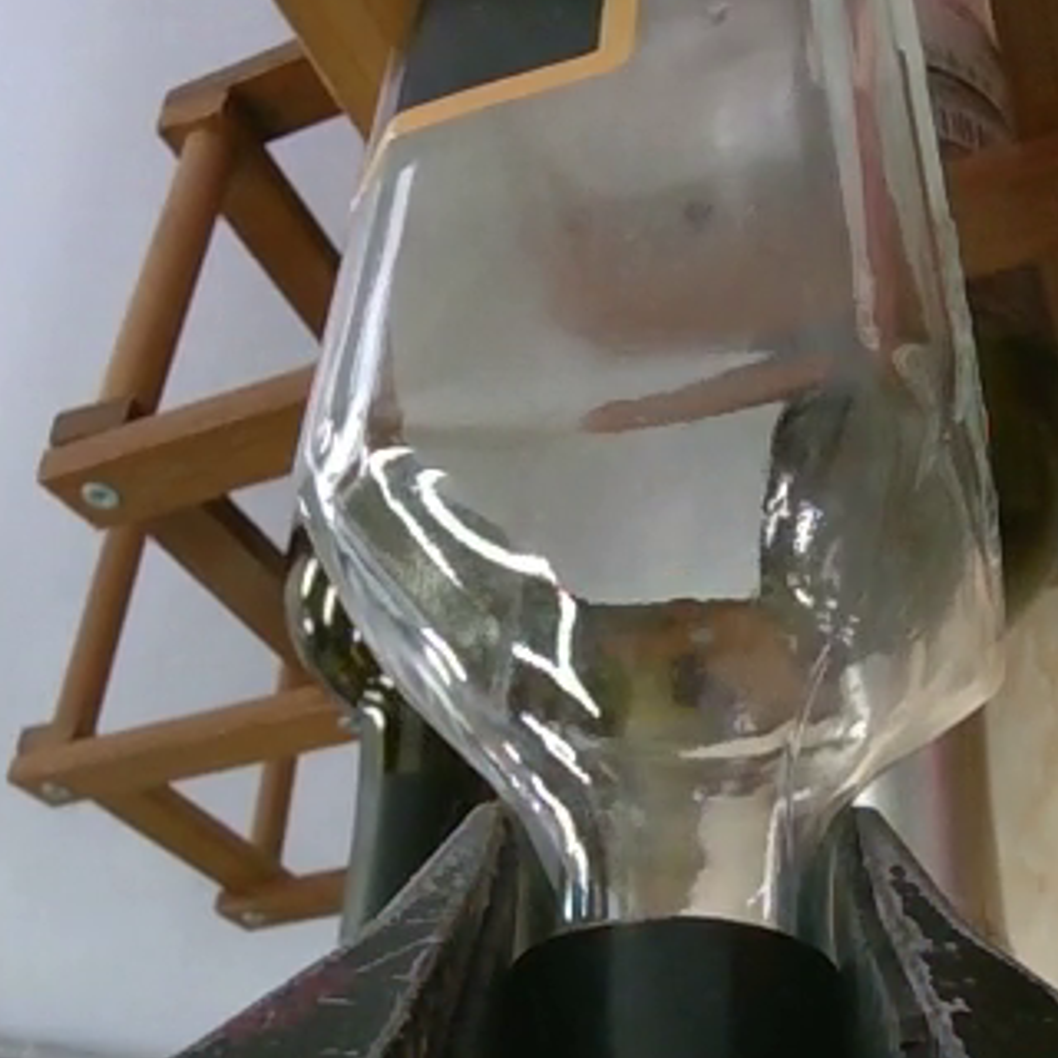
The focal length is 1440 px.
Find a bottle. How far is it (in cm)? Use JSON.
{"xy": [646, 487], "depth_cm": 12.3}
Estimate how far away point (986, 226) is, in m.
0.255
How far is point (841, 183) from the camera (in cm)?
13.5
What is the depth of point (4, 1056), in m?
0.788
